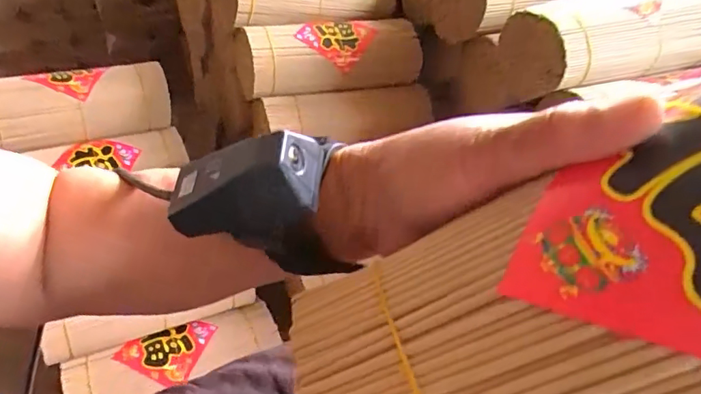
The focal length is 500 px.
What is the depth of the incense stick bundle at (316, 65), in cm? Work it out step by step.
Edge pixels: (234, 65), (421, 46)
Real span: about 34.5 cm
Span in pixels = sqrt((421 - 234)^2 + (65 - 46)^2) = 188 px
Depth = focal length * real span / span in pixels = 500 * 34.5 / 188 = 91.8 cm
